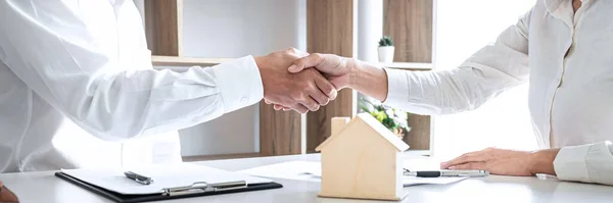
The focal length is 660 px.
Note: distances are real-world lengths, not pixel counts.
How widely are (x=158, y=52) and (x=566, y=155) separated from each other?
1.73m

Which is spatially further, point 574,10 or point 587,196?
point 574,10

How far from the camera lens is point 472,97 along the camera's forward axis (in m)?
1.84

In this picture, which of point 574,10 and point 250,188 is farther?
point 574,10

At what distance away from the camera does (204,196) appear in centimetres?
99

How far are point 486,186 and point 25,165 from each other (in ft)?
3.07

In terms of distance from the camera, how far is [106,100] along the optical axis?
48.4 inches

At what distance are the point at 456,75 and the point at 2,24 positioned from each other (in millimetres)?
1153

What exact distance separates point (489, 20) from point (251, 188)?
2008mm

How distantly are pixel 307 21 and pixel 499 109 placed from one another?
95cm

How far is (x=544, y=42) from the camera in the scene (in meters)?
1.63

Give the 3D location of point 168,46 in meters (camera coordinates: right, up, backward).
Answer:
(-0.52, 0.21, -2.48)

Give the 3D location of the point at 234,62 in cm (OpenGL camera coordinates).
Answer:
(-14, 8, -131)

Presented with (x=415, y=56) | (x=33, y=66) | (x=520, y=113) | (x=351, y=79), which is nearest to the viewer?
(x=33, y=66)

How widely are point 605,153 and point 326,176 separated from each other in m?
0.54

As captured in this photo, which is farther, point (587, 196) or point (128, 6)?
point (128, 6)

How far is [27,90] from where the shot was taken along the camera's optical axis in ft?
4.54

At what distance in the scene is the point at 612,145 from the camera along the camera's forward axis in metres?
1.20

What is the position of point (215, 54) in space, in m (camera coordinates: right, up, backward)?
(-0.40, 0.20, -2.88)

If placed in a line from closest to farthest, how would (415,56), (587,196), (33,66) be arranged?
(587,196)
(33,66)
(415,56)

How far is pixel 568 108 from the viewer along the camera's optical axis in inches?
60.0

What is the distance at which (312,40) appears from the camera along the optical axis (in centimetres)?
304

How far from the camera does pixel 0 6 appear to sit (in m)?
1.24
